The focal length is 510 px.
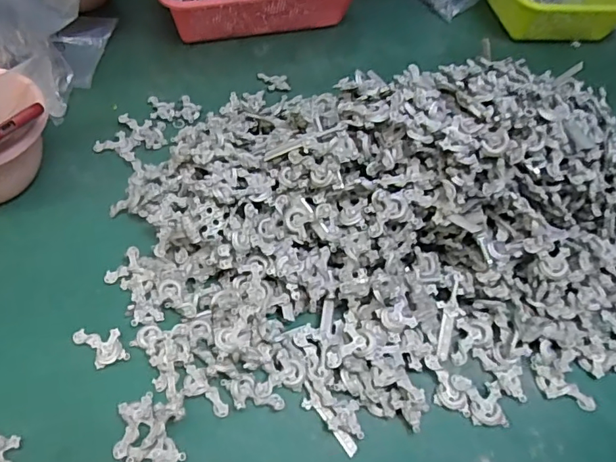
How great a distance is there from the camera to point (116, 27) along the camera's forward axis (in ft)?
2.301

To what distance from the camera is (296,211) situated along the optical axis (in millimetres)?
468

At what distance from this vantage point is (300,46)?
73.8cm

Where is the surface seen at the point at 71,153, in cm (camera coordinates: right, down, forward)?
(-27.1, -8.9, 54.9)

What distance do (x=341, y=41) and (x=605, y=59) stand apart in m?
0.398

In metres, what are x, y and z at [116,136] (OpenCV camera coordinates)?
(-0.224, -0.111, 0.565)

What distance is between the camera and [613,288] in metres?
0.516

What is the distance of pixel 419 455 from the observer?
42.3cm

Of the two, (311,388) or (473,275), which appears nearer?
(311,388)

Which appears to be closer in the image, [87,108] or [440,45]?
[87,108]

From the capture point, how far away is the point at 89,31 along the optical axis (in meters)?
0.677

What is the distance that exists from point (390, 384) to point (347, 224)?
0.456 feet

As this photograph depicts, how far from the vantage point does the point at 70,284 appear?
453 millimetres

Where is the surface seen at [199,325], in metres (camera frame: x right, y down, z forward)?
(-0.097, 0.082, 0.444)

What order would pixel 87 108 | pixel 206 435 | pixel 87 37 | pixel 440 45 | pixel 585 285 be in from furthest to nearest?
1. pixel 440 45
2. pixel 87 37
3. pixel 87 108
4. pixel 585 285
5. pixel 206 435

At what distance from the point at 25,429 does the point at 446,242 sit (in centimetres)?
39.7

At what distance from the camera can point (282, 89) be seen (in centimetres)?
66.9

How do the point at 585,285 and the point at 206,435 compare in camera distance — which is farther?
the point at 585,285

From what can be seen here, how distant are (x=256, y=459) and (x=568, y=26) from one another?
0.807 metres

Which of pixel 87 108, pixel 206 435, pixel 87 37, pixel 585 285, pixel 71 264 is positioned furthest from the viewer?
pixel 87 37

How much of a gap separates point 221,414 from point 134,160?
29.0 centimetres

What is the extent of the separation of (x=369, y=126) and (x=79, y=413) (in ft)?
1.100

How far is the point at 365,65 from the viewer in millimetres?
739
